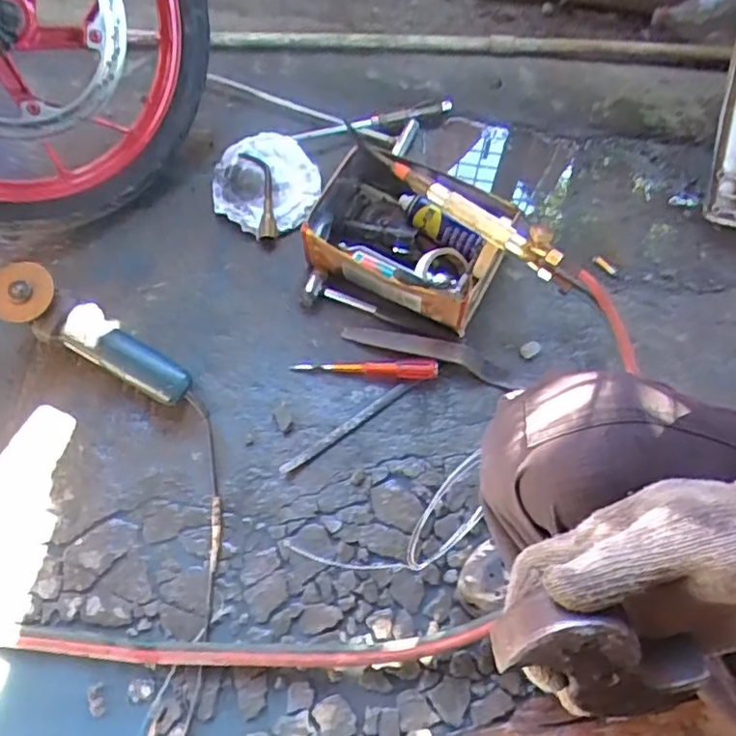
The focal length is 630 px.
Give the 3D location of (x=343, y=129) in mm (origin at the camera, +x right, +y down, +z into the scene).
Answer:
(-42, -405, 1064)

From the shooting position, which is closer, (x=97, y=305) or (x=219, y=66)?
(x=97, y=305)

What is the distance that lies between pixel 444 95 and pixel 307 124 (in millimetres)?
275

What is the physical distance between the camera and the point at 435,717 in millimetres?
699

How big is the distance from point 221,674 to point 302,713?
4.04 inches

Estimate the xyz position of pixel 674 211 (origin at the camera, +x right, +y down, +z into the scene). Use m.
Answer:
(0.493, -0.252, 1.006)

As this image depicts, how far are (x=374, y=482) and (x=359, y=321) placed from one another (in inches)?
9.04

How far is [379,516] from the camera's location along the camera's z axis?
787 mm

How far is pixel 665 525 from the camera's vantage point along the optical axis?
11.53 inches

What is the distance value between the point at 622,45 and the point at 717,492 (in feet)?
3.45

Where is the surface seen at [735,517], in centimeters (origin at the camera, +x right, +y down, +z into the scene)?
(17.0, 6.9, 28.9)

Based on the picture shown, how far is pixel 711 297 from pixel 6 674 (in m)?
1.06

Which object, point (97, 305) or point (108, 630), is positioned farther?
point (97, 305)

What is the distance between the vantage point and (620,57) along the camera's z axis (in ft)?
3.62

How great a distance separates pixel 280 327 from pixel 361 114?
1.421 feet

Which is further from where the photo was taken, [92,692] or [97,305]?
[97,305]

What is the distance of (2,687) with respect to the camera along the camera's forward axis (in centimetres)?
71.9

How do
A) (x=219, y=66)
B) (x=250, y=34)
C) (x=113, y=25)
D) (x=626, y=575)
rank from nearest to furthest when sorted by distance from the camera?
(x=626, y=575) → (x=113, y=25) → (x=219, y=66) → (x=250, y=34)

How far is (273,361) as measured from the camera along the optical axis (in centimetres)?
86.7

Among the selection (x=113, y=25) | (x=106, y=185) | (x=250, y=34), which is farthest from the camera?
(x=250, y=34)

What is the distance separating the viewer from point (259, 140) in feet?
3.31

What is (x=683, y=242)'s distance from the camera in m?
0.98

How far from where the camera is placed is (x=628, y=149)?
1.06 meters
